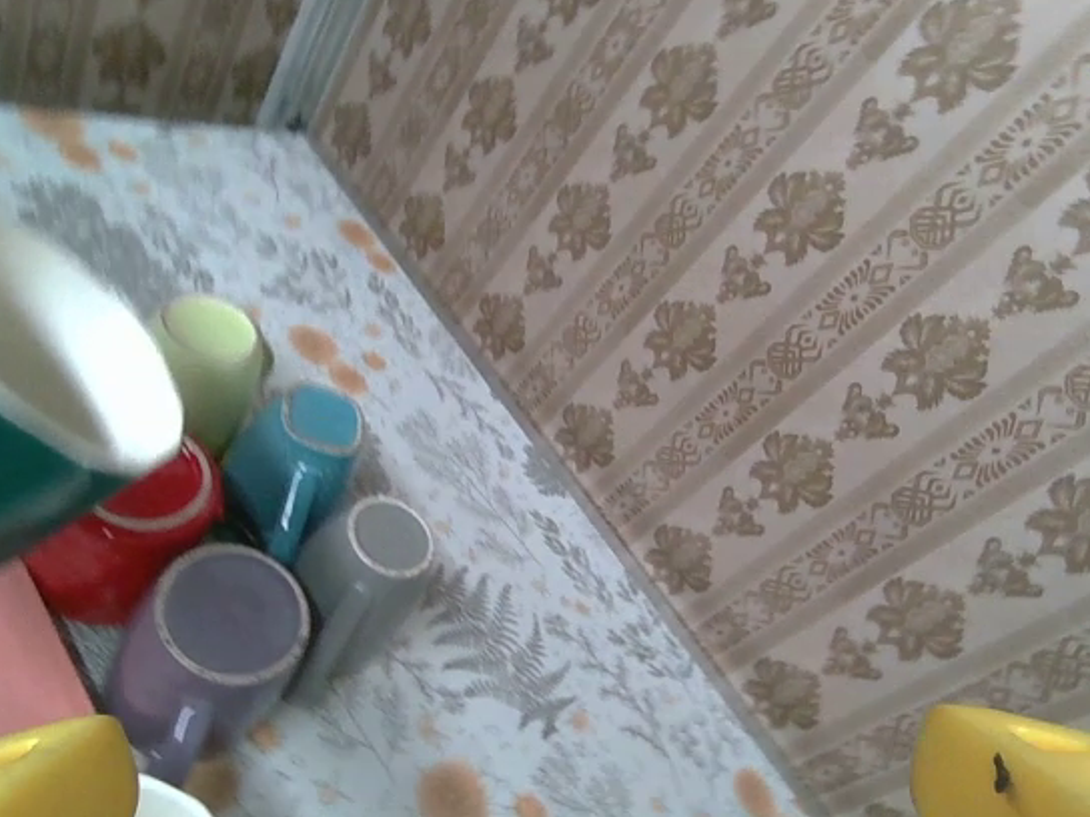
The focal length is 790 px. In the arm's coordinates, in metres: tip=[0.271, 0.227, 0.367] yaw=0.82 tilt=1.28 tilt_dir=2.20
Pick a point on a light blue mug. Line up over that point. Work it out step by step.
Light blue mug: at (289, 467)
Where the gripper would land: below the picture
Gap right in the picture ≈ 0.012 m
Gap up in the picture ≈ 0.267 m
Picture right, in the arm's axes = (cos(yaw), sin(yaw)) = (cos(0.82), sin(0.82)) = (0.682, 0.731)
Picture up, in the arm's axes = (-sin(yaw), cos(yaw)) = (-0.731, 0.682)
Move = gap right × picture right + gap up × picture up = 0.012 × (0.682, 0.731) + 0.267 × (-0.731, 0.682) = (-0.187, 0.191) m
Goal = tip + move = (0.271, 0.227) + (-0.187, 0.191) = (0.084, 0.418) m
Length of the move = √((-0.187)² + 0.191²) = 0.267 m
Lined up before the move (within 0.02 m)? 0.267 ≥ 0.02, so no
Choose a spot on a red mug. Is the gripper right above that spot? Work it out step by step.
Red mug: at (97, 567)
Where the gripper would land: below the picture
Gap right in the picture ≈ -0.060 m
Gap up in the picture ≈ 0.190 m
Picture right, in the arm's axes = (cos(yaw), sin(yaw)) = (cos(0.82), sin(0.82)) = (0.682, 0.731)
Picture up, in the arm's axes = (-sin(yaw), cos(yaw)) = (-0.731, 0.682)
Move = gap right × picture right + gap up × picture up = -0.060 × (0.682, 0.731) + 0.190 × (-0.731, 0.682) = (-0.180, 0.086) m
Goal = tip + move = (0.271, 0.227) + (-0.180, 0.086) = (0.091, 0.313) m
Length of the move = √((-0.180)² + 0.086²) = 0.199 m
Lined up (within 0.02 m)? 0.199 ≥ 0.02, so no
